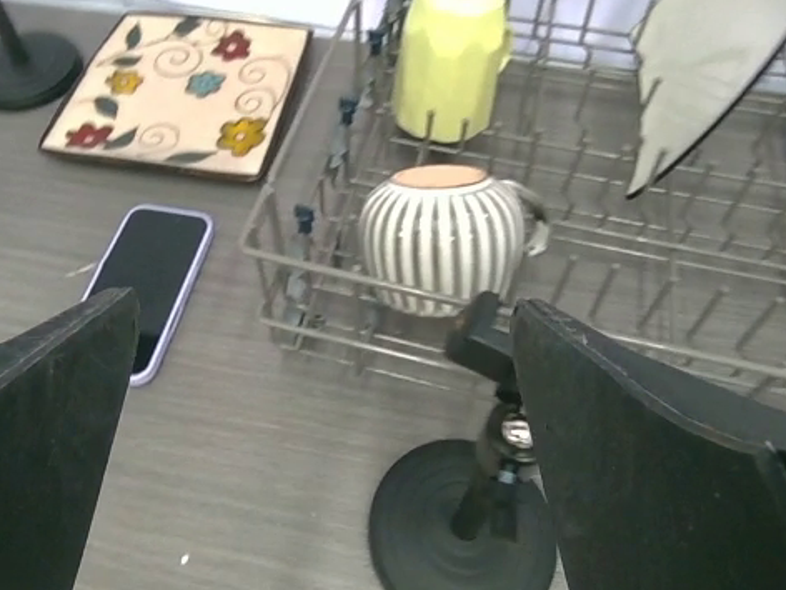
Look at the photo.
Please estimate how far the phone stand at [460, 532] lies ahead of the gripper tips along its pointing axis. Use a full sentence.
The remaining forward travel before the fingers are even with the phone stand at [460, 532] is 2.6 cm.

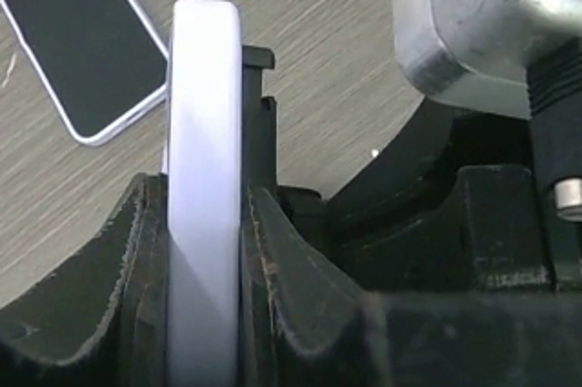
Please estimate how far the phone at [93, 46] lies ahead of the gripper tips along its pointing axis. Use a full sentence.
The remaining forward travel before the fingers are even with the phone at [93, 46] is 22.9 cm.

